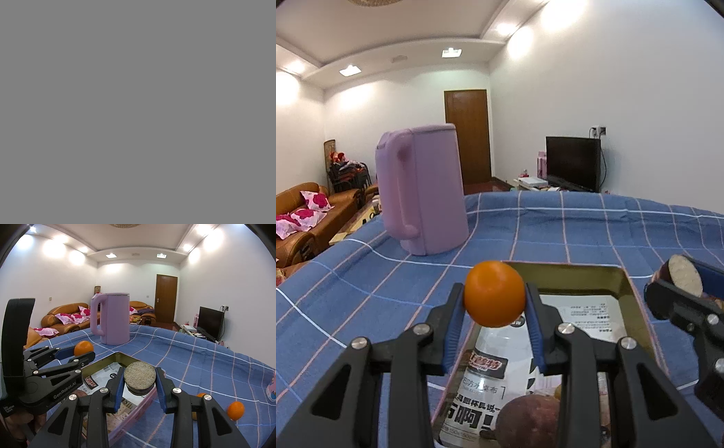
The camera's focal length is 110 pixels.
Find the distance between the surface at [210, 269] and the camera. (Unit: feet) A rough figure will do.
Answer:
5
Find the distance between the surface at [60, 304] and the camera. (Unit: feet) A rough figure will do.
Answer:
7
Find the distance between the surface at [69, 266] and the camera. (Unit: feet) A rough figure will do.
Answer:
7
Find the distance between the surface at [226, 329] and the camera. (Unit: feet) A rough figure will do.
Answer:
4
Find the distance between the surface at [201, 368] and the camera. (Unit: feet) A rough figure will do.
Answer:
1
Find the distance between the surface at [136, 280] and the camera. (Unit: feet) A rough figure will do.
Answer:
12
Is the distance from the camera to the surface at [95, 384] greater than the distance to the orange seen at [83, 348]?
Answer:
yep
